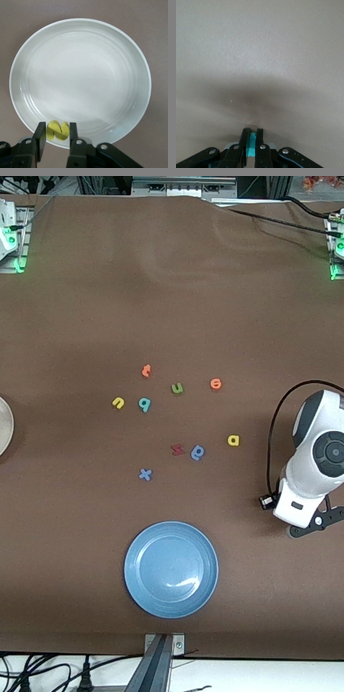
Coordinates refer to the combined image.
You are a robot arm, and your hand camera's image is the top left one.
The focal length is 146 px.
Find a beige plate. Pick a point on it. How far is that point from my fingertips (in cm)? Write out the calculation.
Where the fingertips would meet: at (58, 131), depth: about 16.4 cm
Beige plate: at (80, 32), depth: about 19.6 cm
Forward = object depth - fingertip depth = 19.6 - 16.4 = 3.2 cm
Right of the fingertips: about 2.8 cm
Down from the fingertips: about -12.1 cm
Distance = sqrt(forward^2 + right^2 + down^2) = sqrt(3.2^2 + 2.8^2 + (-12.1)^2) = 12.8 cm
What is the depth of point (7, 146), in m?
0.111
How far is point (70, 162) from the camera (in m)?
0.088
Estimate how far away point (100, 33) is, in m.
0.191
